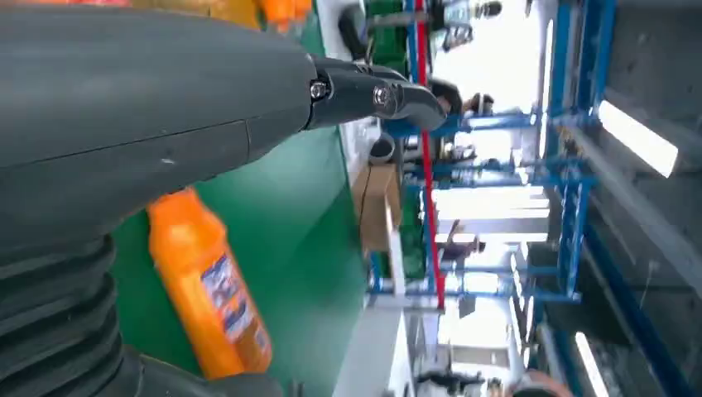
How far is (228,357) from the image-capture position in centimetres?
41.9
